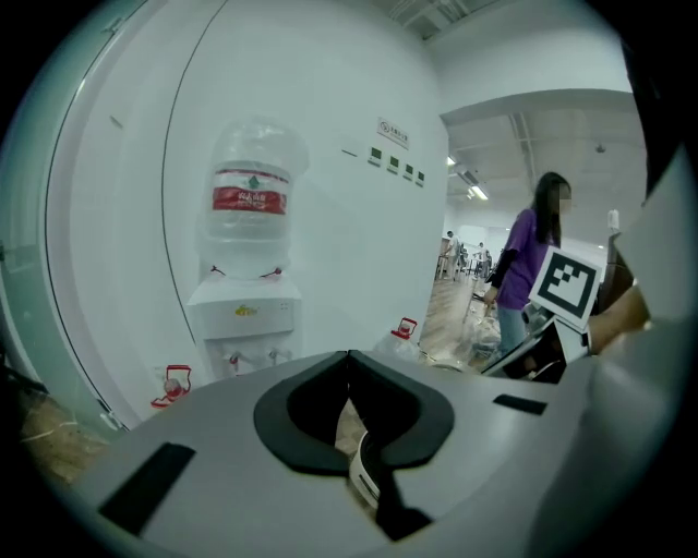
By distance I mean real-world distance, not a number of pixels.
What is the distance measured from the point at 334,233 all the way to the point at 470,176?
3.904m

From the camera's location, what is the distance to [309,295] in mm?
726

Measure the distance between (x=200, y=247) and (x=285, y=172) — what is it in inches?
11.93

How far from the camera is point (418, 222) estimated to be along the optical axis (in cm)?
98.8

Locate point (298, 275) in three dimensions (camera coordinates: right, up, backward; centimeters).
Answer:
(-21.5, 0.7, -67.7)

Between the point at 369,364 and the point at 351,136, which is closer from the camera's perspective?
the point at 369,364

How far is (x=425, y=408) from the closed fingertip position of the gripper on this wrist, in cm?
6.5

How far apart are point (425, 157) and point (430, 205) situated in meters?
0.328

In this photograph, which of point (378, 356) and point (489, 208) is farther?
point (489, 208)

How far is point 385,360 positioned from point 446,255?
5114 millimetres

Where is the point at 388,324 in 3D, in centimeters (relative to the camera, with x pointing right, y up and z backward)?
(27.0, -32.5, -108.6)

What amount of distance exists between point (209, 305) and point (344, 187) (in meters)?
0.662

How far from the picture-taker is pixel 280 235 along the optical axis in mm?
429

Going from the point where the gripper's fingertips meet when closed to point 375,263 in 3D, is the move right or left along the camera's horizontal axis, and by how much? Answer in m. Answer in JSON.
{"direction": "right", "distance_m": 0.135}

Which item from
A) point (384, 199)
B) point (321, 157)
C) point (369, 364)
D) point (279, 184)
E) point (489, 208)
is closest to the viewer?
point (369, 364)

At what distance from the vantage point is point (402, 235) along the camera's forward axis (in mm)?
941

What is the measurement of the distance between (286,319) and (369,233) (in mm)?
583

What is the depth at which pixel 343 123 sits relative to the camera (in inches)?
22.99

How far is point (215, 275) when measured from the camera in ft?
1.266

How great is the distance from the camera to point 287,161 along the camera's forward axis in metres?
0.357

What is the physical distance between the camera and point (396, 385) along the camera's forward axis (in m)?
0.067

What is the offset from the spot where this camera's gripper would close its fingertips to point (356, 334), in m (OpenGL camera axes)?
(0.032, -0.286, -0.834)

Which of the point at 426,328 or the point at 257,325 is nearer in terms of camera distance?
the point at 257,325

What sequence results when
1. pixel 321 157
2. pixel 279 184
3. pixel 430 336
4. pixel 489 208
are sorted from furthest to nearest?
pixel 489 208 → pixel 430 336 → pixel 321 157 → pixel 279 184

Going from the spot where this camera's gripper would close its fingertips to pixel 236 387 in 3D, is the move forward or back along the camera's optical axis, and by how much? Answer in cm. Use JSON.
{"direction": "back", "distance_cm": 5.2}

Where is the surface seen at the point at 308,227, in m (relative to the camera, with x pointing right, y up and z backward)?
(-0.168, 0.203, -0.646)

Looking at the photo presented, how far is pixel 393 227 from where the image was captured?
2.904 feet
